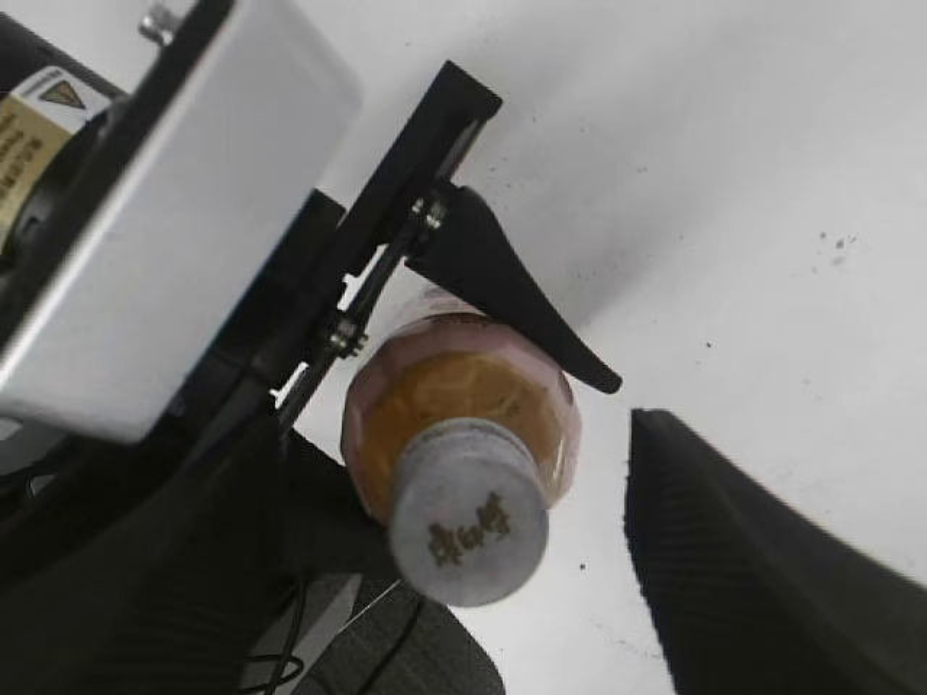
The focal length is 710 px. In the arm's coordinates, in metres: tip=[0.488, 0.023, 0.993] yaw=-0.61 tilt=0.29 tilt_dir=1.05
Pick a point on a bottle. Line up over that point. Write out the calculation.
Bottle: pixel (461, 430)
Going straight down, the gripper lands at: (460, 470)
Error right in the image ≈ 0.000 m
Error up in the image ≈ 0.004 m
Image right, in the arm's axes = (cos(yaw), sin(yaw)) = (cos(-0.61), sin(-0.61)) = (0.820, -0.573)
Image up, in the arm's axes = (-sin(yaw), cos(yaw)) = (0.573, 0.820)
Move = error right × image right + error up × image up = 0.000 × (0.820, -0.573) + 0.004 × (0.573, 0.820) = (0.002, 0.003) m
New position = tip + move = (0.488, 0.023) + (0.002, 0.003) = (0.490, 0.026) m
Distance to move = √(0.002² + 0.003²) = 0.004 m
Already lined up (within 0.02 m)? 0.004 < 0.02, so yes
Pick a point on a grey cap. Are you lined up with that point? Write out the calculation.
Grey cap: pixel (468, 524)
Going straight down, the gripper lands at: (460, 470)
Error right in the image ≈ 0.001 m
Error up in the image ≈ -0.009 m
Image right, in the arm's axes = (cos(yaw), sin(yaw)) = (cos(-0.61), sin(-0.61)) = (0.820, -0.573)
Image up, in the arm's axes = (-sin(yaw), cos(yaw)) = (0.573, 0.820)
Move = error right × image right + error up × image up = 0.001 × (0.820, -0.573) + (-0.009) × (0.573, 0.820) = (-0.004, -0.008) m
New position = tip + move = (0.488, 0.023) + (-0.004, -0.008) = (0.484, 0.015) m
Distance to move = √((-0.004)² + (-0.008)²) = 0.009 m
Lined up (within 0.02 m)? 0.009 < 0.02, so yes
